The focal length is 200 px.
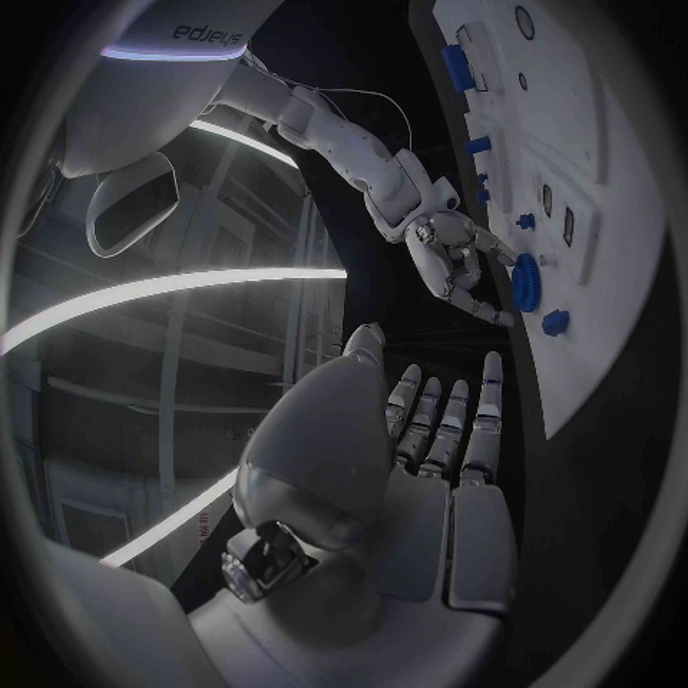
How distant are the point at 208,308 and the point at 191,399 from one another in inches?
34.49

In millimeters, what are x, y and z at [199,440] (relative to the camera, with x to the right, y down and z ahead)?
(-1894, 982, 1981)

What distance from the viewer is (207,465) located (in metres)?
1.996

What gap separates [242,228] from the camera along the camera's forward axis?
7.269ft

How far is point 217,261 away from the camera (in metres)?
1.982

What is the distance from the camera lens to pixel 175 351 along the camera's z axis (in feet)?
4.680

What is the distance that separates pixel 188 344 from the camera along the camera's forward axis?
5.033 ft

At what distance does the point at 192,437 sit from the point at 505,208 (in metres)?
2.982

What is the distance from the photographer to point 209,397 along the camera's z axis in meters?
1.983

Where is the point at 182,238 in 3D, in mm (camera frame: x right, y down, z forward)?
(-2028, -1055, 1767)

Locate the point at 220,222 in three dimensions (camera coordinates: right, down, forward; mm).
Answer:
(-1616, -1247, 1992)

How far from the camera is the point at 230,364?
1.786 meters

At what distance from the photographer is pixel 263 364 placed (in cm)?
201.0

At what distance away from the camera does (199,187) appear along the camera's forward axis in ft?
6.128
